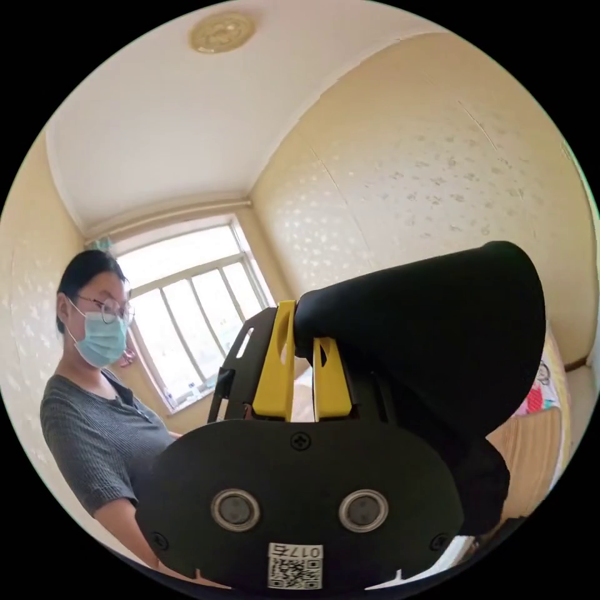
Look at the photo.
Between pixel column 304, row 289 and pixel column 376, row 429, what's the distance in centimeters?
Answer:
223.3
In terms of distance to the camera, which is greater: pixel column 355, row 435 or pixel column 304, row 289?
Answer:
pixel column 304, row 289
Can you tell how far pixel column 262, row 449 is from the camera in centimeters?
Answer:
4.2
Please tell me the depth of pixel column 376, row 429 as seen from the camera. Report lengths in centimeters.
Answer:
4.6
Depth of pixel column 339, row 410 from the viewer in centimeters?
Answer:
5.9
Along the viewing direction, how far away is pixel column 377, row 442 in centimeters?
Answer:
4.2
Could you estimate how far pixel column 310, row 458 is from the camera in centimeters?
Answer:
4.0
